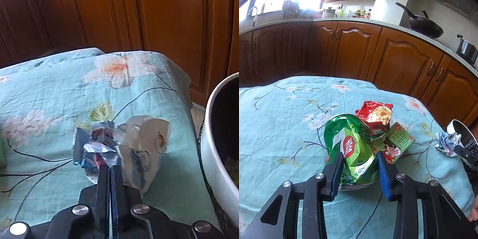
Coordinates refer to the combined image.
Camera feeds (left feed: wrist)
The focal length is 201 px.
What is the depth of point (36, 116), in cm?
24.1
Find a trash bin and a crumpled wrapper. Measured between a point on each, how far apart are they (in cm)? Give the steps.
Trash bin: pixel (212, 142), depth ≈ 13.1 cm
Crumpled wrapper: pixel (121, 148), depth ≈ 12.1 cm
Gap in the image plane ≈ 6.7 cm
Depth gap = 13.1 − 12.1 = 1.0 cm
Straight-line distance = √(gap in the image plane² + depth gap²) = √(6.7² + 1.0²) = 6.8 cm
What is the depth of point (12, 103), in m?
0.280
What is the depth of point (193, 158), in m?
0.149
